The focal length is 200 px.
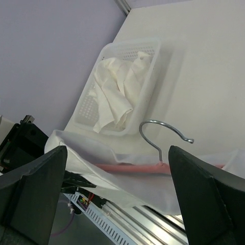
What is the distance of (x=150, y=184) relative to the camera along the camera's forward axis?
21.9 cm

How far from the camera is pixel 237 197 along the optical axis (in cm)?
6.5

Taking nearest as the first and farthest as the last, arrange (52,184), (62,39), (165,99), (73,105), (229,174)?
(229,174), (52,184), (165,99), (62,39), (73,105)

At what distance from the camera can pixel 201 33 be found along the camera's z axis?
678mm

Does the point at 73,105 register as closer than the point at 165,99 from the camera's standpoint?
No

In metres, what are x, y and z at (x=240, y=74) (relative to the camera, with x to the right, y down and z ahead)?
(0.322, -0.132, 0.549)

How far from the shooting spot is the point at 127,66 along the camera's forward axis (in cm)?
64.4

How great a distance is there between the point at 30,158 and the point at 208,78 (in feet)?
1.77

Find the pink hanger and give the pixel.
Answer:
(127, 167)

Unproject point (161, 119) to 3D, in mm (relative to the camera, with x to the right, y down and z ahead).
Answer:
(121, -10, 632)

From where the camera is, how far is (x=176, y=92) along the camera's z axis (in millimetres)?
640

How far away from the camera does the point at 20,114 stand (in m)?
0.76

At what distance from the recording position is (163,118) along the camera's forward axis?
0.63 m

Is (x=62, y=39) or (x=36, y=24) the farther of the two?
(x=62, y=39)

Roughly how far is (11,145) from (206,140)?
45.9cm

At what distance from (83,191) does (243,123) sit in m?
0.53

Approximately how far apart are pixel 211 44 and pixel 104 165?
0.59m

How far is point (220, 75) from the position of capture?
0.58 m
